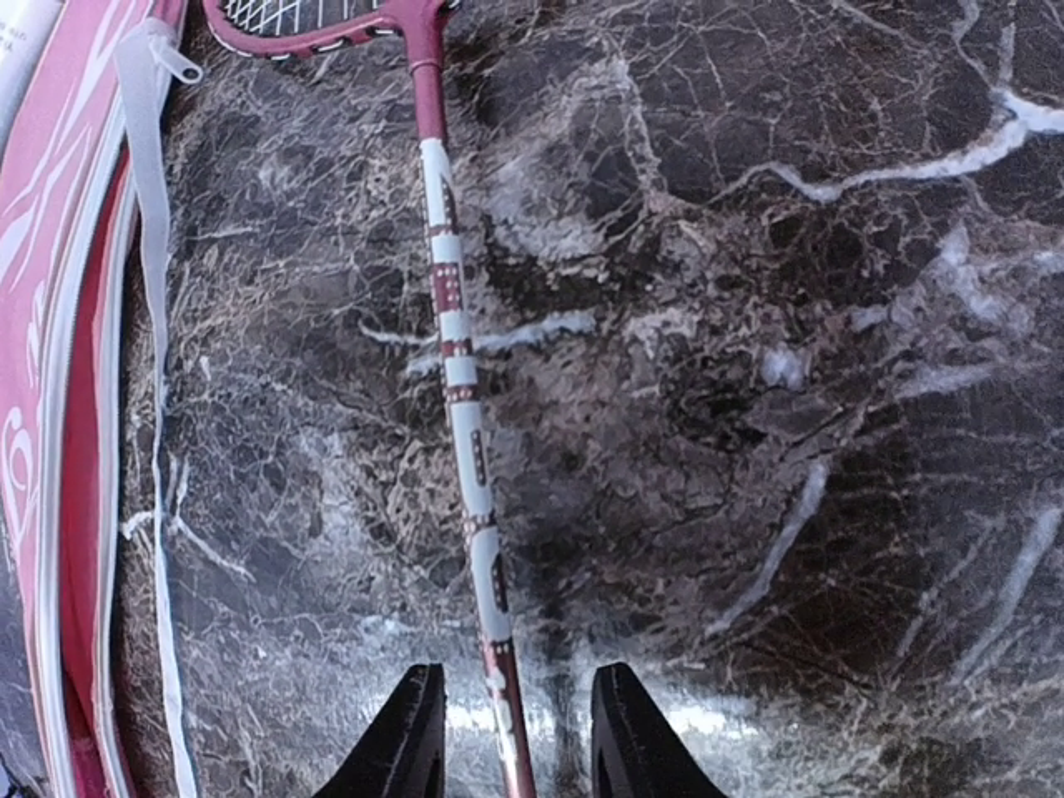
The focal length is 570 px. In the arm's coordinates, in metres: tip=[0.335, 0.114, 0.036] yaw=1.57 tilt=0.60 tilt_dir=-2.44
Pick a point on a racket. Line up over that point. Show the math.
Racket: pixel (271, 29)
Going straight down, the gripper lands at: (569, 633)
Offset right in the image: about -0.095 m
Offset up in the image: about 0.174 m
Image right, in the arm's axes = (cos(yaw), sin(yaw)) = (cos(1.57), sin(1.57)) = (0.001, 1.000)
Image up, in the arm's axes = (-sin(yaw), cos(yaw)) = (-1.000, 0.001)
Move = offset right * image right + offset up * image up = -0.095 * (0.001, 1.000) + 0.174 * (-1.000, 0.001) = (-0.174, -0.095) m
New position = tip + move = (0.335, 0.114) + (-0.174, -0.095) = (0.161, 0.019) m
Length of the move = sqrt((-0.174)^2 + (-0.095)^2) = 0.198 m
Lined up before the move (within 0.02 m)? 0.198 >= 0.02, so no
